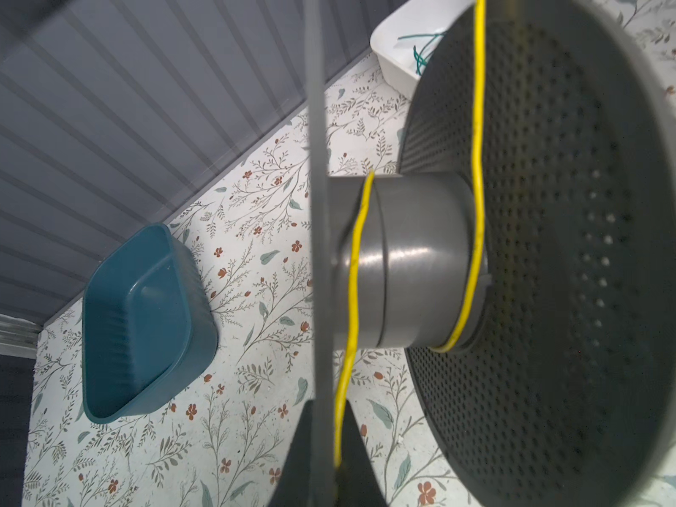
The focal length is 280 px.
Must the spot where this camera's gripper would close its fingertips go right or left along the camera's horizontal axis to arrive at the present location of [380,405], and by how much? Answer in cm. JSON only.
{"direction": "right", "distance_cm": 4.6}

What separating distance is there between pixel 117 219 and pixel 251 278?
1.082 feet

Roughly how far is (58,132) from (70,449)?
1.393ft

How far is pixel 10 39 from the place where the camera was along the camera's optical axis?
0.327 metres

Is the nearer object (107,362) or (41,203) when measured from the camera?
(107,362)

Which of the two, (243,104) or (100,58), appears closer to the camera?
(100,58)

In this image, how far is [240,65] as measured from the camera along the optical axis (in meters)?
0.476

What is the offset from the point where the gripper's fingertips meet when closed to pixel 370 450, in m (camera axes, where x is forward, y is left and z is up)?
(0.175, -0.035, -0.122)

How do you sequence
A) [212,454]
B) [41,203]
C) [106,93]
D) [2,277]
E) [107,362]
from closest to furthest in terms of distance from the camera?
[212,454] < [107,362] < [106,93] < [41,203] < [2,277]

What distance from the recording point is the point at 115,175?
47.5 centimetres

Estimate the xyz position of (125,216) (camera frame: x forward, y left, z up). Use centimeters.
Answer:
(52.7, 40.8, 6.7)

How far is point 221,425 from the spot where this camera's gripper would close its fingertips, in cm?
30.1

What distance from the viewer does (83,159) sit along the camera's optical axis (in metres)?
0.437

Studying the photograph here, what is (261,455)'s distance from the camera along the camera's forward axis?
299 millimetres

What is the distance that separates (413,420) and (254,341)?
203 millimetres

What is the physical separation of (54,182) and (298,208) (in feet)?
1.296

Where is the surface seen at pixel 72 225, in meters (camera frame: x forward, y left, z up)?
(0.487, 0.475, 0.047)

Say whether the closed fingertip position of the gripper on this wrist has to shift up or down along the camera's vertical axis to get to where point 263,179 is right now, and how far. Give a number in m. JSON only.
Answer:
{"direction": "up", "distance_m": 0.170}

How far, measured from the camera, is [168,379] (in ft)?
1.016

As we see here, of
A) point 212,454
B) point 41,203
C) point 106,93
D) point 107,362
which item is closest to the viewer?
point 212,454

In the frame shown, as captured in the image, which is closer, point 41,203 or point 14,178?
point 14,178

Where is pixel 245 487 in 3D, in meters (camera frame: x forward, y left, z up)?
(0.290, 0.096, -0.226)

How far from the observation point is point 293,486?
0.201ft

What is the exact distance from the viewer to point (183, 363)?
1.032 feet

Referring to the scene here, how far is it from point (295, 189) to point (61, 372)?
48.3 centimetres

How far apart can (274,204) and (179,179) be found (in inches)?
9.12

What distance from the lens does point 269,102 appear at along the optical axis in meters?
0.541
